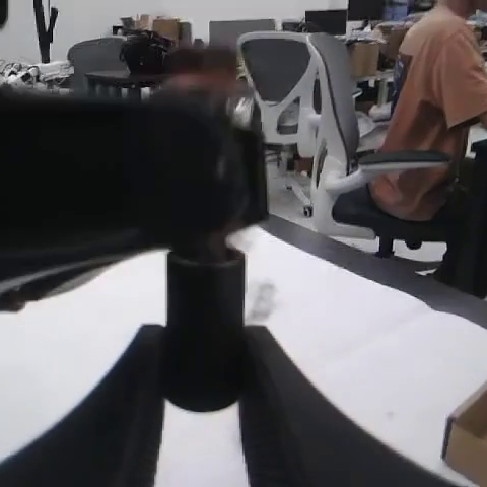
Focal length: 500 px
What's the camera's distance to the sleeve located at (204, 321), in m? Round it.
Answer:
I'd estimate 0.11m.
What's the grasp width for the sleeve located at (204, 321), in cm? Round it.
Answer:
About 2cm, judging by the image.
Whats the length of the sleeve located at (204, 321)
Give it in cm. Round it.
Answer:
close to 3cm
